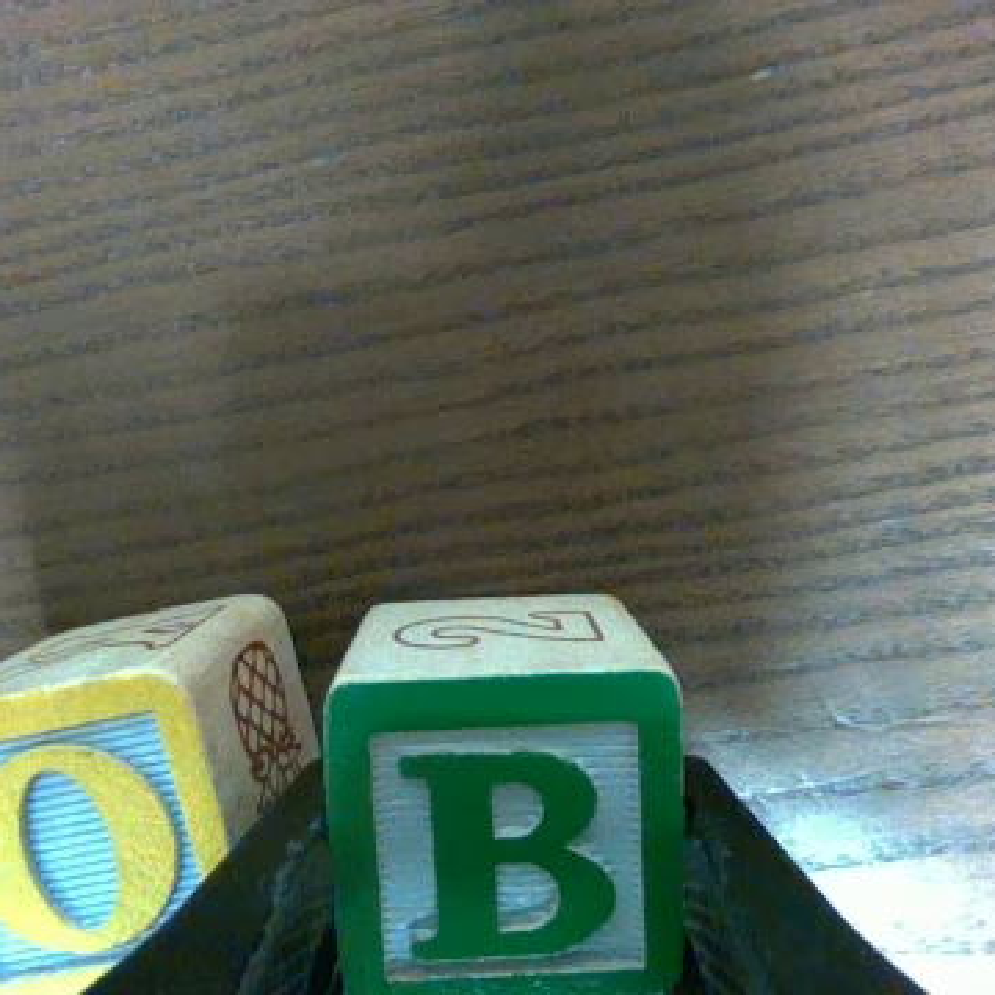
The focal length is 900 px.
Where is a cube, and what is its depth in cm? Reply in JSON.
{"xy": [81, 775], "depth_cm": 7.9}
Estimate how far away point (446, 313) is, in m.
0.103
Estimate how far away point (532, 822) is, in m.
0.076
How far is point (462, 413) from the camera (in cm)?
10.4
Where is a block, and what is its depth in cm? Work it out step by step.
Location: (504, 695)
Edge pixels: (330, 795), (681, 792)
Size in pixels = √((681 - 330)² + (795 - 792)²) = 351 px
True size ≈ 3.0 cm
Distance = focal length · true size / size in pixels = 900 · 3.0 / 351 = 7.7 cm
